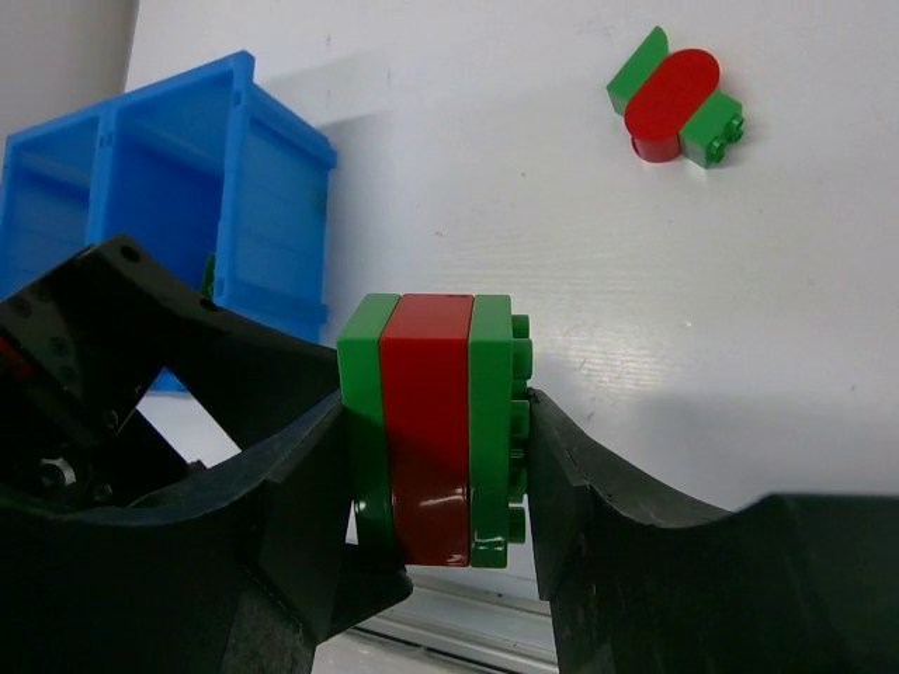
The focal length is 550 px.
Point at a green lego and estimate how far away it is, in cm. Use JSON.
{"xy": [357, 343], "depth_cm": 11.8}
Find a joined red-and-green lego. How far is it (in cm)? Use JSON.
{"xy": [436, 365], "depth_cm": 11.9}
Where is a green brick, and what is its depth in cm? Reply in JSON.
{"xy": [651, 52], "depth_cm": 34.2}
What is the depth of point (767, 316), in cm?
32.2
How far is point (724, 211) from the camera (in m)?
0.340
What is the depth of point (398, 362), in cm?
11.9
